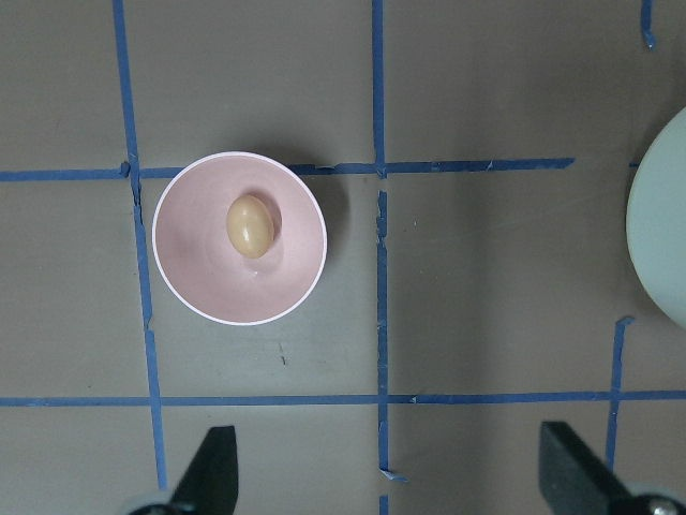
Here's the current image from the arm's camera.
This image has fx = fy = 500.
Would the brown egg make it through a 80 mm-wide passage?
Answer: Yes.
